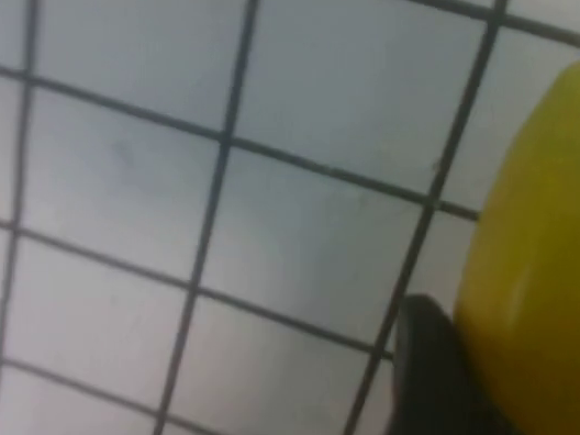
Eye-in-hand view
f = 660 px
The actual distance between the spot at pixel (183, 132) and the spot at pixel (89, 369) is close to 7.7 centimetres.
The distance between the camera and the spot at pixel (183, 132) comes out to 16.8 centimetres.
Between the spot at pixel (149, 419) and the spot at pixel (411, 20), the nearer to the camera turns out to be the spot at pixel (411, 20).
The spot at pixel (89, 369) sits 19.4 centimetres from the camera.
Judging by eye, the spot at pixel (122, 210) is 17.8 centimetres from the camera.
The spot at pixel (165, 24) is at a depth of 16.0 centimetres.
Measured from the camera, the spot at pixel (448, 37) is 14.7 centimetres away.
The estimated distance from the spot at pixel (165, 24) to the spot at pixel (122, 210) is 5.0 centimetres.
